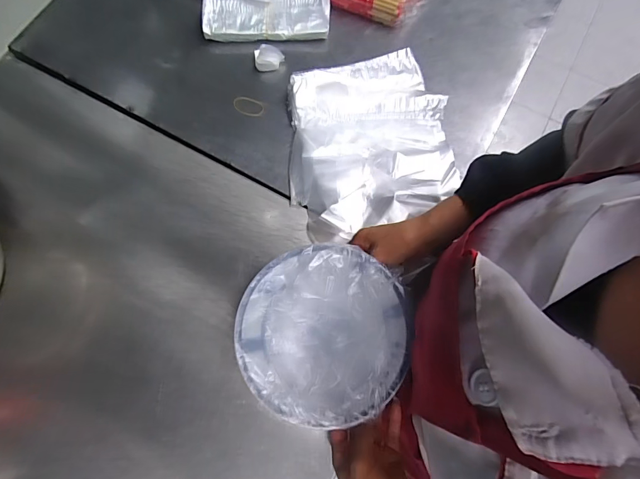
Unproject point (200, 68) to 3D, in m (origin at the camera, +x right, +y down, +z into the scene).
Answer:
(-0.202, -0.289, 0.638)

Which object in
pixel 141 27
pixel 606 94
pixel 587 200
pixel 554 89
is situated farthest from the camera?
pixel 554 89

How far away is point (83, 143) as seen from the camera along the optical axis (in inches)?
42.01

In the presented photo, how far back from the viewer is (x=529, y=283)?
219mm

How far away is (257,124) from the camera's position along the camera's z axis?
0.606 m

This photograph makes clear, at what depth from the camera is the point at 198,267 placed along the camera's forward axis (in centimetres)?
54.8

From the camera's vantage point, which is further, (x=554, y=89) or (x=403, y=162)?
(x=554, y=89)

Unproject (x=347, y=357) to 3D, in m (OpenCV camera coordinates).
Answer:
(0.033, 0.139, 0.445)

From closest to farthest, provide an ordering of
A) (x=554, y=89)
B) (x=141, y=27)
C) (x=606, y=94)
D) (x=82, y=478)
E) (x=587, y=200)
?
(x=587, y=200) < (x=606, y=94) < (x=82, y=478) < (x=141, y=27) < (x=554, y=89)

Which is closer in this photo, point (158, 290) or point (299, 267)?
point (299, 267)

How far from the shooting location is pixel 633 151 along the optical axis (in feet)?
0.820

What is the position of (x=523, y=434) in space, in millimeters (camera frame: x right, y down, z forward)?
(99, 95, 184)

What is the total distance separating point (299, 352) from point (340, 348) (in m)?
0.051

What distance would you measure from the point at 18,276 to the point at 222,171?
14.48 inches

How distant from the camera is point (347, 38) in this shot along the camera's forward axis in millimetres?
672

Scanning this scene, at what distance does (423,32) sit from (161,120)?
1.554ft

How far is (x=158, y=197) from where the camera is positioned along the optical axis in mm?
580

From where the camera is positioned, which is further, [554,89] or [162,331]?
[554,89]

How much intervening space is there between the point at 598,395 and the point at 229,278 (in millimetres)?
461

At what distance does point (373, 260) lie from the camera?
45.9 centimetres

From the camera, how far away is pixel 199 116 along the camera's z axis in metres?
0.605

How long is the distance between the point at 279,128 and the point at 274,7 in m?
0.215

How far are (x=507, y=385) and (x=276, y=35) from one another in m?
0.637
